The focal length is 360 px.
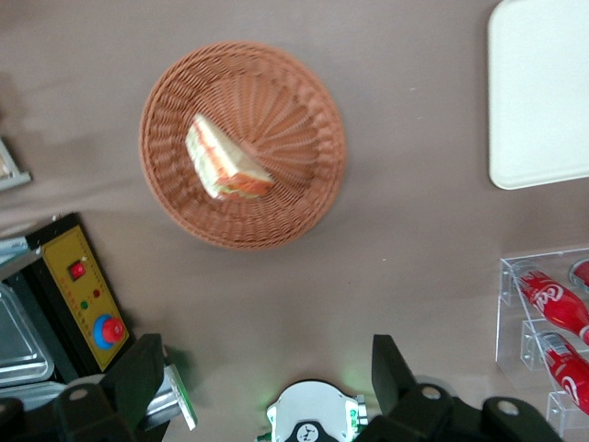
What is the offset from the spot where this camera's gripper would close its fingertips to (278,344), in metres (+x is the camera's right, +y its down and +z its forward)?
(-0.024, 0.176, 0.522)

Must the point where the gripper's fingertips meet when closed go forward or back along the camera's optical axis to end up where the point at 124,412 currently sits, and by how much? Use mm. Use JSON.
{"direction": "back", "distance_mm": 47}

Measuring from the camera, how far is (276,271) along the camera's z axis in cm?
62.9

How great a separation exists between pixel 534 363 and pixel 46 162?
0.839m

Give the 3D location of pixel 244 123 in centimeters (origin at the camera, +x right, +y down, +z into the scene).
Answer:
(-7.8, -15.1, 52.7)

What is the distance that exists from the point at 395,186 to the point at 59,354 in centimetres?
57.8

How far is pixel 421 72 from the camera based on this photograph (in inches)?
19.94

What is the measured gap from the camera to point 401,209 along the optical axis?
1.903 feet

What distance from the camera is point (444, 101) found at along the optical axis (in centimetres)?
51.9

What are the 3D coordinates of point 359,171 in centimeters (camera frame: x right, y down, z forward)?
(9.8, -8.5, 56.1)

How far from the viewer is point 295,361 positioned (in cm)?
69.9

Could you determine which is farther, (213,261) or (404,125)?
(213,261)

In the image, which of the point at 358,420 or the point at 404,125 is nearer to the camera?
the point at 404,125

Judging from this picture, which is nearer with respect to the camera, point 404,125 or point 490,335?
point 404,125

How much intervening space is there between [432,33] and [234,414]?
787 millimetres

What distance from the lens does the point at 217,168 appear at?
450mm

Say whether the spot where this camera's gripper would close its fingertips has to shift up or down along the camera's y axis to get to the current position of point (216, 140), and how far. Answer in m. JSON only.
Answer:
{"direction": "up", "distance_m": 0.166}

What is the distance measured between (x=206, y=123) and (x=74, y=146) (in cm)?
23.9

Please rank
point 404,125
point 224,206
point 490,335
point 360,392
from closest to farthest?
point 404,125, point 224,206, point 490,335, point 360,392

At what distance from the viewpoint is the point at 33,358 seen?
572 mm

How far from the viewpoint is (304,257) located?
61.7cm

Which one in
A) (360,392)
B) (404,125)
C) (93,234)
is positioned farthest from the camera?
(360,392)

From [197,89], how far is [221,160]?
0.137 metres

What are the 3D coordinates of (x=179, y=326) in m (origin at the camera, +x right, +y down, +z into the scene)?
(-0.225, 0.192, 0.679)

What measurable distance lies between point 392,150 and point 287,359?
43.8 centimetres

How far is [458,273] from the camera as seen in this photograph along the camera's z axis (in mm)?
617

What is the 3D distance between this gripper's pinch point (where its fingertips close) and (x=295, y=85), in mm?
413
